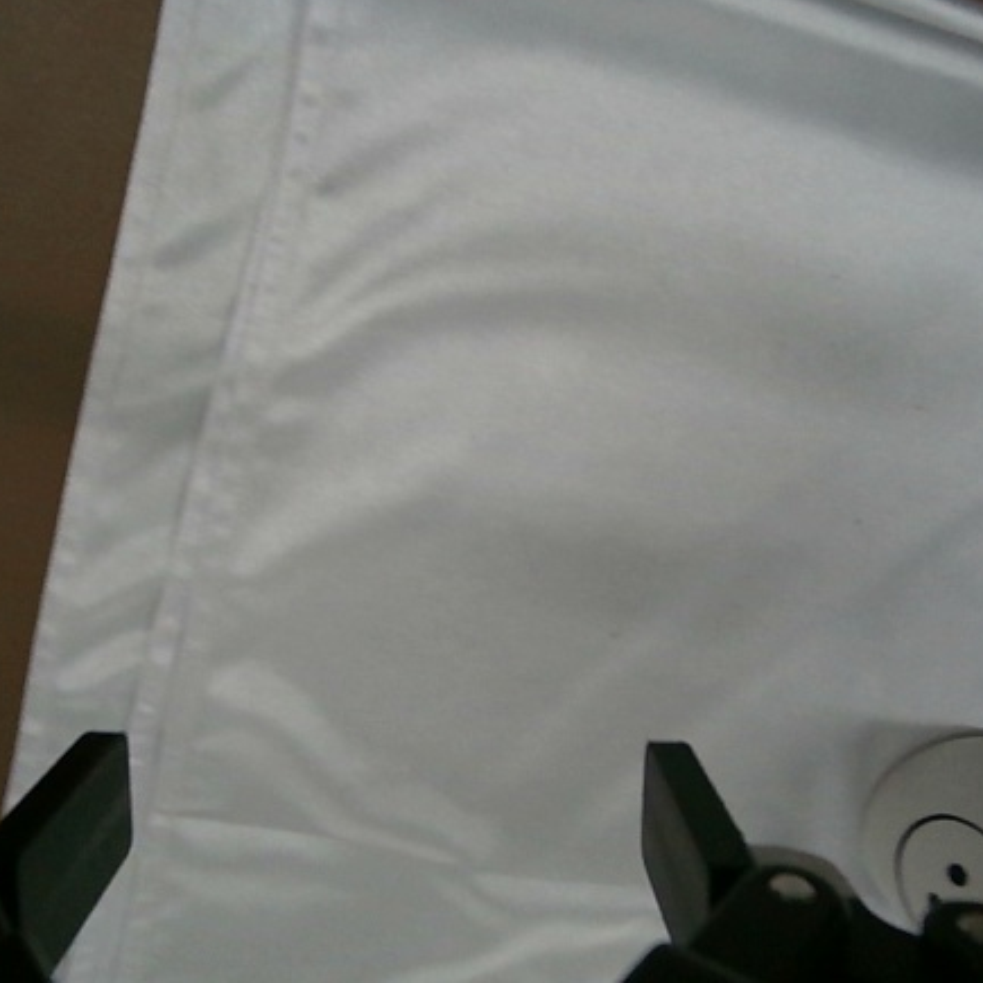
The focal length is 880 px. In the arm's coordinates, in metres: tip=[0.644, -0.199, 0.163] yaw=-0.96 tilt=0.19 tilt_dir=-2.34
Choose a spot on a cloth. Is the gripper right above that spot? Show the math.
Cloth: pixel (629, 328)
Going straight down, the gripper lands at: (398, 496)
Gap right in the picture ≈ 0.083 m
Gap up in the picture ≈ 0.061 m
Picture right, in the arm's axes = (cos(yaw), sin(yaw)) = (cos(-0.96), sin(-0.96)) = (0.574, -0.819)
Picture up, in the arm's axes = (-sin(yaw), cos(yaw)) = (0.819, 0.574)
Move = gap right × picture right + gap up × picture up = 0.083 × (0.574, -0.819) + 0.061 × (0.819, 0.574) = (0.098, -0.033) m
Goal = tip + move = (0.644, -0.199) + (0.098, -0.033) = (0.742, -0.232) m
Length of the move = √(0.098² + (-0.033)²) = 0.103 m
Lined up (within 0.02 m)? 0.103 ≥ 0.02, so no
